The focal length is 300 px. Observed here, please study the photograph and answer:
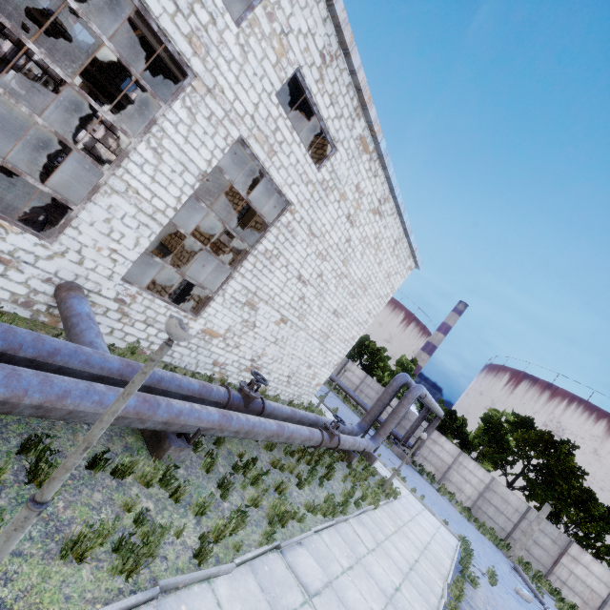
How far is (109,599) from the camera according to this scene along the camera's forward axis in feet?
12.0

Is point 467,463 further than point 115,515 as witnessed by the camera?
Yes

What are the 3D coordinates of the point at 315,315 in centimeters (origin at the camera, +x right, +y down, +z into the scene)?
(53, 48, 1469)

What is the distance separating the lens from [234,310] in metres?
11.3

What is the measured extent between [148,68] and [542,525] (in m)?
44.1

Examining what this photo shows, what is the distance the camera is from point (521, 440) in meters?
26.4

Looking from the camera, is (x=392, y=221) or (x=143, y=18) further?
(x=392, y=221)

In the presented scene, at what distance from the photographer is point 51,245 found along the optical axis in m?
6.96

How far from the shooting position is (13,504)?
3.81 metres

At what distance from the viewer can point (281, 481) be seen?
8070 millimetres

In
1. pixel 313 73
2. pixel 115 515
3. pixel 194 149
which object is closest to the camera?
pixel 115 515

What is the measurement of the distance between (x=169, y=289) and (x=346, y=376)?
2709cm

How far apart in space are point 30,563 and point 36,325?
18.3ft

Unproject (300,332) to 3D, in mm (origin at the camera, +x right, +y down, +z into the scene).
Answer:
(-205, 1297, 14562)

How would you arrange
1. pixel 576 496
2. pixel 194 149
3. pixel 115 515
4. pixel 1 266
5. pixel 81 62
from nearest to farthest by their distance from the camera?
1. pixel 115 515
2. pixel 1 266
3. pixel 194 149
4. pixel 81 62
5. pixel 576 496

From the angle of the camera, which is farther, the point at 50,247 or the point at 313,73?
the point at 313,73

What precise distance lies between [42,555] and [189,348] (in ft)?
24.2

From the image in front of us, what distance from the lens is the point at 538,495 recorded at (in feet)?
85.0

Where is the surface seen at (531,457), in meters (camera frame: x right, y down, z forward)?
(19.56, 13.14, 26.36)

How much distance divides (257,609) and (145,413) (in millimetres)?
3613

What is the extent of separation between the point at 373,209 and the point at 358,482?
1209 centimetres

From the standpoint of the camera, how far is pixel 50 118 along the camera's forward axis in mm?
18516

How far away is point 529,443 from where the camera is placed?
26.9 metres
